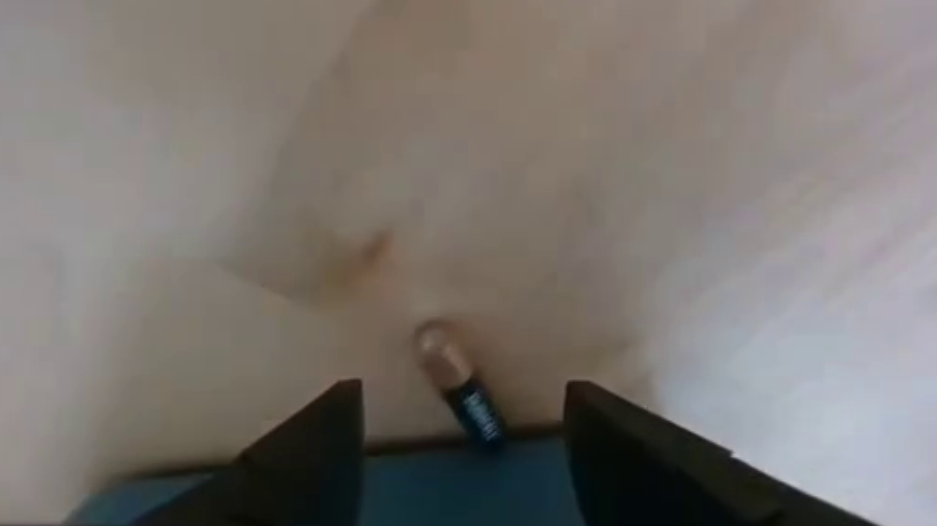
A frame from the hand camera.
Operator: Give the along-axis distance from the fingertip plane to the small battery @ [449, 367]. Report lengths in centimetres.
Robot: around 3.2 cm
